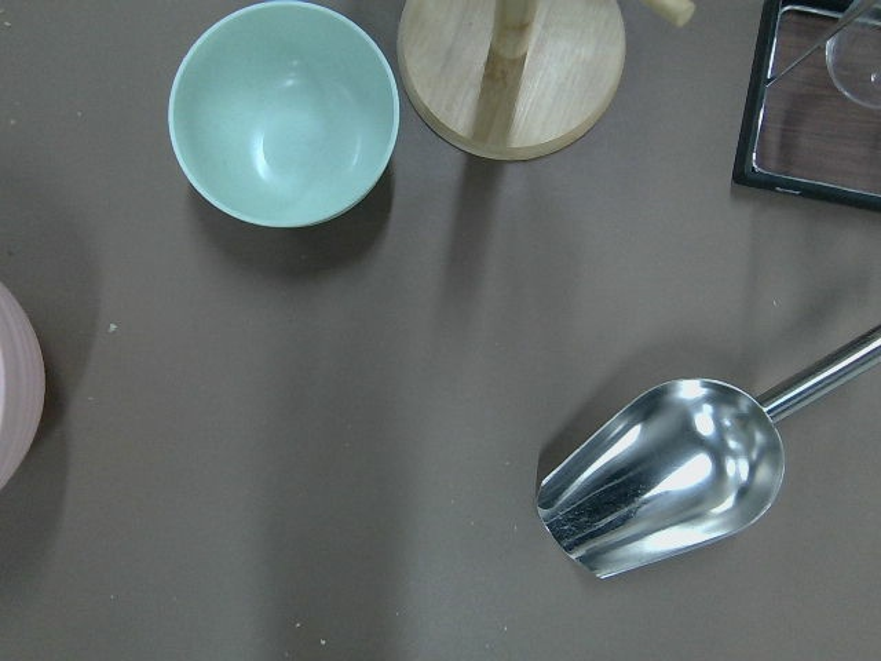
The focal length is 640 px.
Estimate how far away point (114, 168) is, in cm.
42.5
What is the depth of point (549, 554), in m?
0.408
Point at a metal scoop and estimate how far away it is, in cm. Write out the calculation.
Pixel: (683, 468)
Opposite edges: (695, 378), (747, 525)
Apparent size = sqrt((747 - 695)^2 + (525 - 378)^2) = 156 px
Real size: about 9.0 cm
Distance = focal length * real size / apparent size = 640 * 9.0 / 156 = 36.9 cm
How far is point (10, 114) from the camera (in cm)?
42.8
